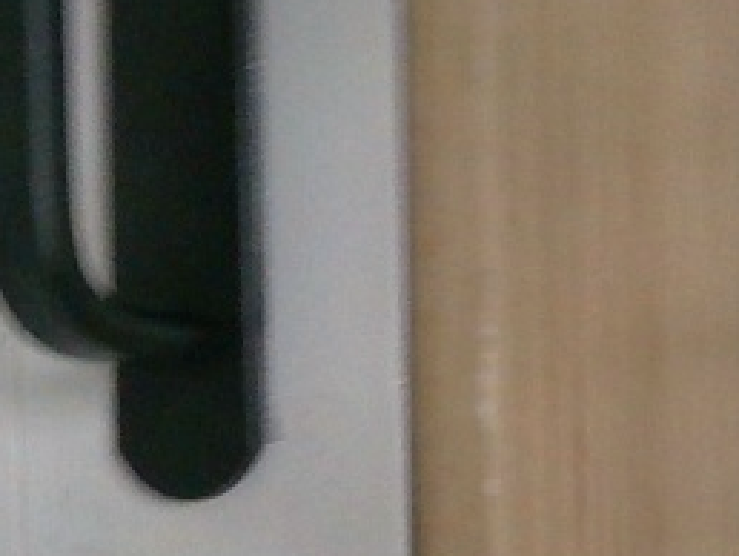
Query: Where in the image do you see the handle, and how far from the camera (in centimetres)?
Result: (x=179, y=90), 16.5 cm
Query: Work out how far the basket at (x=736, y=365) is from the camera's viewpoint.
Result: I can't find the basket in this picture.
